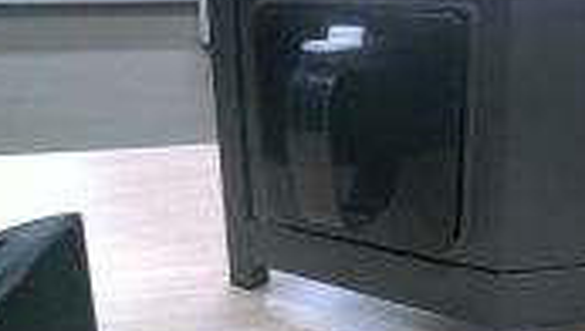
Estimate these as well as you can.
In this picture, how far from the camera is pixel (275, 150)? 10.5 in
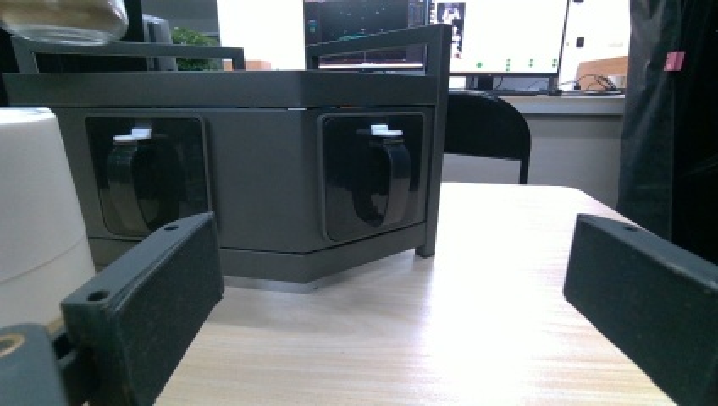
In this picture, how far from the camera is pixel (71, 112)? 9.0 in
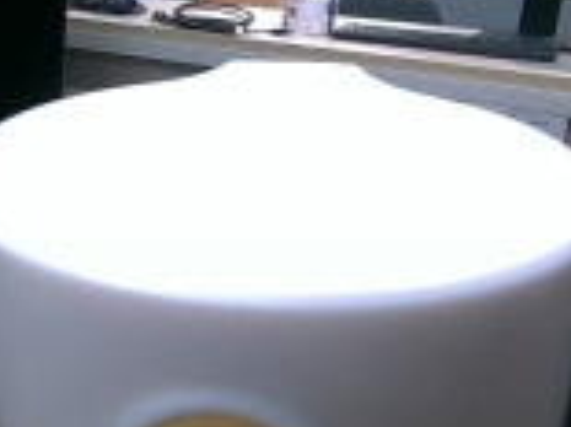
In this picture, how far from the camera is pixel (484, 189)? 2.9 in
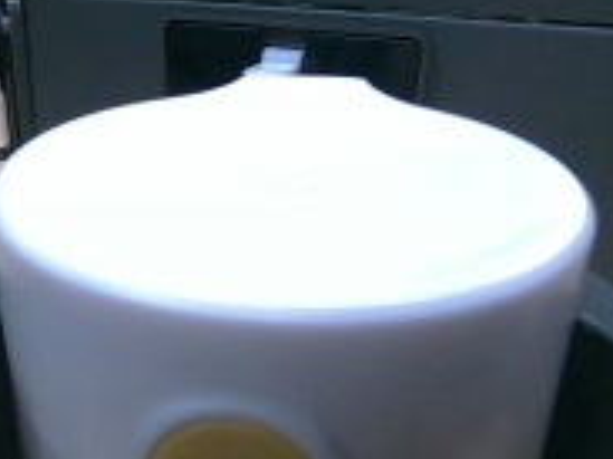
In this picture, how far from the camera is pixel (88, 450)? 2.6 in
